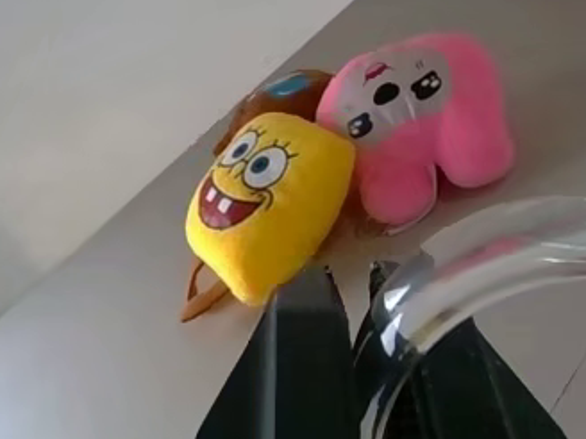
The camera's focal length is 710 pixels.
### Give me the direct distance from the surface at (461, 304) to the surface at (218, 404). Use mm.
Approx. 29 mm

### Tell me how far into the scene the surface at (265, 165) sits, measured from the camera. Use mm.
Approx. 325 mm

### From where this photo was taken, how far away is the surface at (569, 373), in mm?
Approx. 205 mm

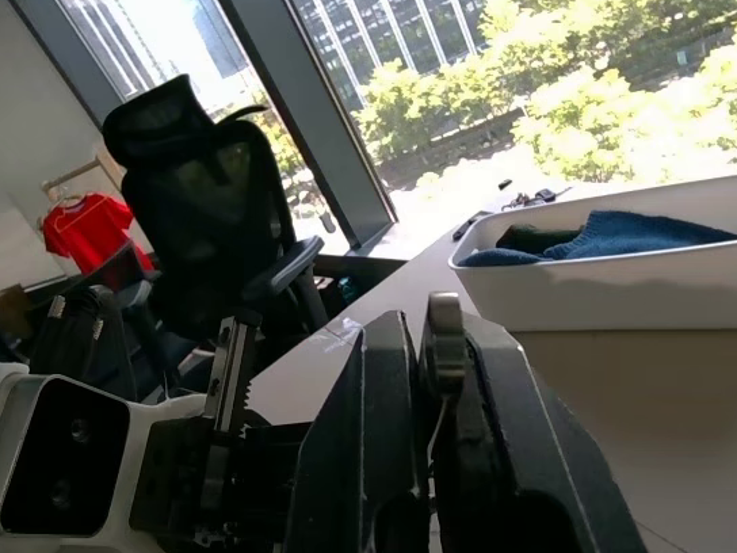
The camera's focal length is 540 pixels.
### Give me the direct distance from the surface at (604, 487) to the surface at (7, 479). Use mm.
Approx. 141 mm

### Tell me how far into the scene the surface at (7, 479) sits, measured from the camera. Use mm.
Approx. 133 mm

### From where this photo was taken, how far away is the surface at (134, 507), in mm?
Approx. 170 mm

